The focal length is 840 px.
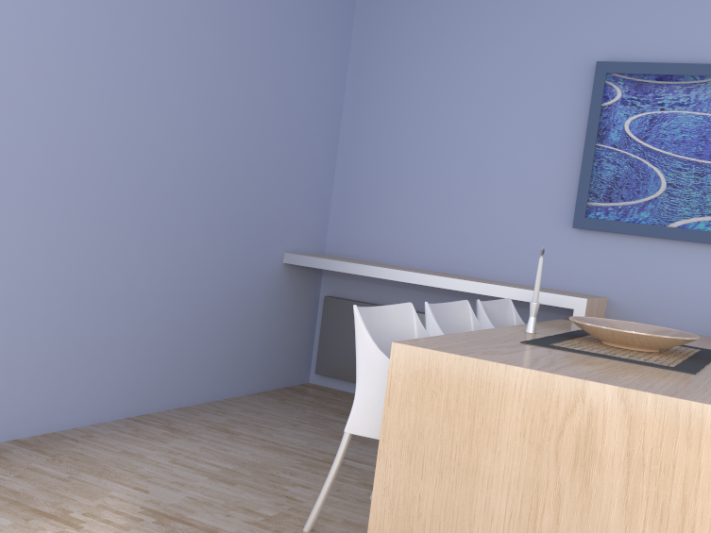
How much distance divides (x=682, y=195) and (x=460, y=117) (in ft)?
4.49

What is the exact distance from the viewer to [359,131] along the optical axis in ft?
17.4

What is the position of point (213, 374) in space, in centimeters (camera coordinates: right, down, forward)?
(-77, 59, 457)

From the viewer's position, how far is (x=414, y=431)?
250cm

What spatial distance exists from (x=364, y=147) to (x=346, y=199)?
347 mm

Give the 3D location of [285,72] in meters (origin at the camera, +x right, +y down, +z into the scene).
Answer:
(-0.39, -1.09, 4.78)

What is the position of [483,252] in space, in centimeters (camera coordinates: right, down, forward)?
(75, -8, 487)

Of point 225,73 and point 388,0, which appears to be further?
point 388,0

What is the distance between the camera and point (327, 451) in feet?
12.7

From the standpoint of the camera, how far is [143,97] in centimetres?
387

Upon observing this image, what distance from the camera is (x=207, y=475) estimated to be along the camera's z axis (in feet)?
10.8

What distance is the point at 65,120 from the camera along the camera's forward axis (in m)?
3.51

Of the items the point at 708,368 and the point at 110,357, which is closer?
the point at 708,368

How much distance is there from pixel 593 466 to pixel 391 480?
625mm

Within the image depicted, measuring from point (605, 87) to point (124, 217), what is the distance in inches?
102

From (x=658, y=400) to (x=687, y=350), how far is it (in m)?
1.36

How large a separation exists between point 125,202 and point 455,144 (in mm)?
2032

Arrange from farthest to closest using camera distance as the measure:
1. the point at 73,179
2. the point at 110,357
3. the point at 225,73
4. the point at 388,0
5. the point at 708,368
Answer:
the point at 388,0 > the point at 225,73 > the point at 110,357 > the point at 73,179 > the point at 708,368

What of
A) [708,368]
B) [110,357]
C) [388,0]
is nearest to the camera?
[708,368]

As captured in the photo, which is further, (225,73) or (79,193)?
(225,73)

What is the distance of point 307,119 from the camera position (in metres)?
5.03

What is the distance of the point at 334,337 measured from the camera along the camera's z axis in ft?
17.3

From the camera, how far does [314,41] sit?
197 inches
